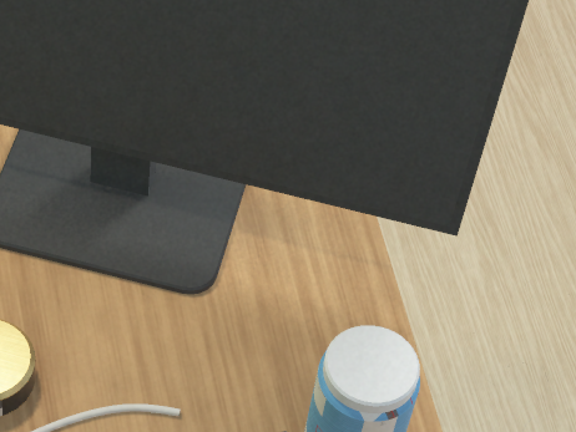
Check: the monitor @ (173, 51) nearer than 70 cm to camera? True or false?
False.
In this photo, does the spot at (151, 216) lie less than 110 cm from the point the shot was taken from? True or false?
False.
Can you tell if the spot at (384, 224) is more than 600 cm away from the camera? True or false?
False.
How much distance separates the camera from the spot at (102, 24)?
Around 145 cm.
Distance of the monitor @ (173, 51) relative to the spot at (102, 24)?
About 6 cm.
Could you estimate how far the spot at (238, 366) is from the camera?
It's roughly 154 cm from the lens.
The spot at (99, 142) closer than 70 cm to the lens? True or false?
False.
Between the spot at (339, 203) and the spot at (422, 356), what's closest to the camera?
The spot at (339, 203) sits closer.
